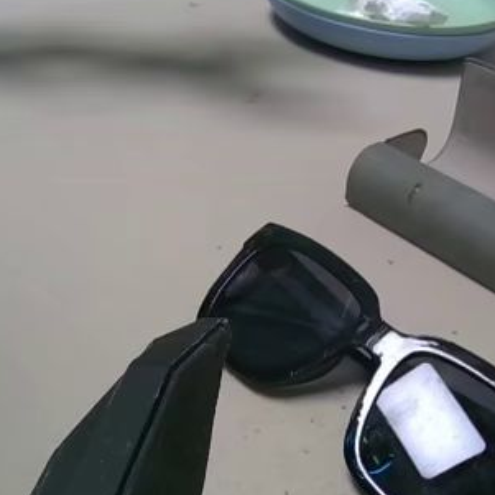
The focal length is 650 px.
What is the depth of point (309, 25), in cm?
43.3
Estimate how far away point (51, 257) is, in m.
0.234
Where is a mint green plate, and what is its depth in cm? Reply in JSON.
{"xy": [477, 4], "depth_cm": 50.9}
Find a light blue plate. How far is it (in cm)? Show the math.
Position in the image: (354, 37)
Endpoints: (275, 12), (486, 49)
Span in pixels = √((486 − 275)² + (49 − 12)²) = 214 px
True span ≈ 14.8 cm
Depth = focal length × true span / span in pixels = 650 × 14.8 / 214 = 45.0 cm
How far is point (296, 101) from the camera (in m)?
0.368
